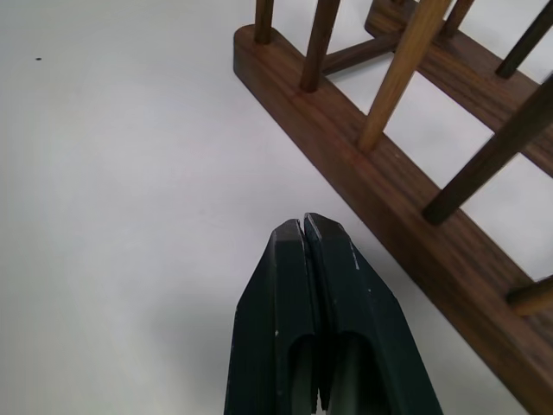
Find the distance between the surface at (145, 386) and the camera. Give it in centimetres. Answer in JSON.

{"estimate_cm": 10.5}

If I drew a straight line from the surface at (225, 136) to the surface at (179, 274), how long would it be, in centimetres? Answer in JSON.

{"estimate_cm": 6.9}

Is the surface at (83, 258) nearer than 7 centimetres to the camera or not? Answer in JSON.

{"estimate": false}

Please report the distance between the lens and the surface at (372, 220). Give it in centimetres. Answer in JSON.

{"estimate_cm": 13.6}

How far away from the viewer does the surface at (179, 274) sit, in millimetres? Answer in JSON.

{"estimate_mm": 123}

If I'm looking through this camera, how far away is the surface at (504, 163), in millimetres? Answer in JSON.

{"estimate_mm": 94}

